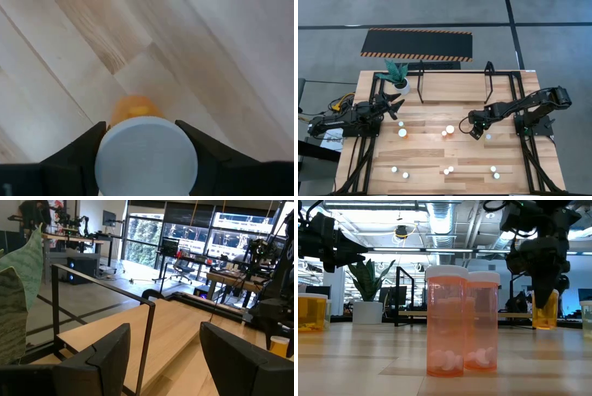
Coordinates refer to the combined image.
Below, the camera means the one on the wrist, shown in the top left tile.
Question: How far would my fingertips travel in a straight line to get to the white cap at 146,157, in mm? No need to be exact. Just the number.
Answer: 40

